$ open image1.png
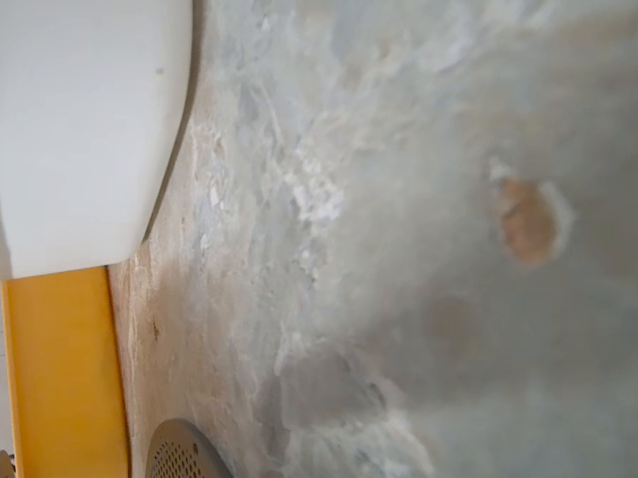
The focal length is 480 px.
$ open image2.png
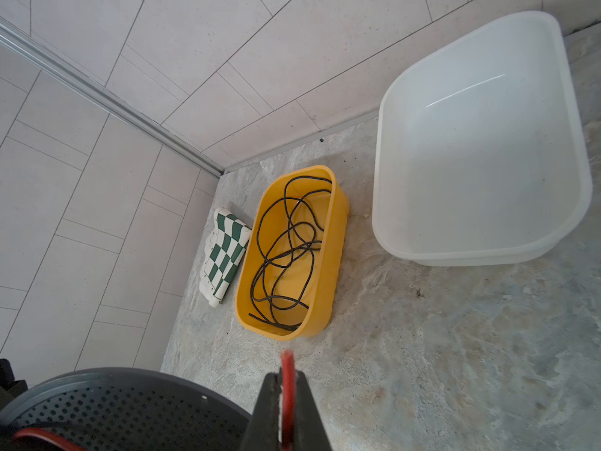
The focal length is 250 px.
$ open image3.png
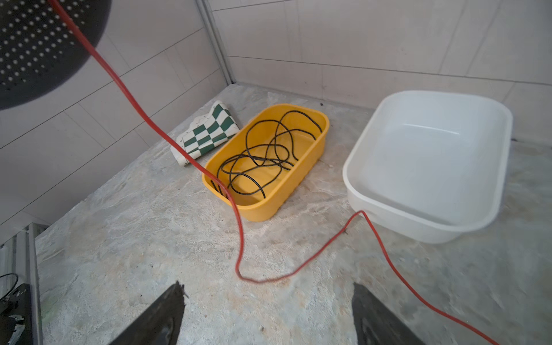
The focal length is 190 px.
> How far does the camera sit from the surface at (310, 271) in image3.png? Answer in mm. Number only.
278
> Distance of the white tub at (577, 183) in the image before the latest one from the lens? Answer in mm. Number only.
204
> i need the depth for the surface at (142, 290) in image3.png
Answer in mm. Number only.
330
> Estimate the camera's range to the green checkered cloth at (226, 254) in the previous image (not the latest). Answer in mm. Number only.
571
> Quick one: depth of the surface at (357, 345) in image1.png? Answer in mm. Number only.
81
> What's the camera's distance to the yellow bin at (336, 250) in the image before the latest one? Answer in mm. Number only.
360
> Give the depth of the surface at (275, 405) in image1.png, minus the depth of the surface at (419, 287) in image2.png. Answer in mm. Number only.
-194
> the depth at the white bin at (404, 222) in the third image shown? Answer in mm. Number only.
237
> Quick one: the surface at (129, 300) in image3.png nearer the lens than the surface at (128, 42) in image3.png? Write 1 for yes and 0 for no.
1
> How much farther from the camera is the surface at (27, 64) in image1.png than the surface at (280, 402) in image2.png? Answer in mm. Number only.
30
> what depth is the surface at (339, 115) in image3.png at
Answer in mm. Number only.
459
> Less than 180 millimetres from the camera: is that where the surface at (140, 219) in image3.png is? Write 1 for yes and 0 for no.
0
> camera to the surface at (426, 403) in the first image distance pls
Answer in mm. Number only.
68
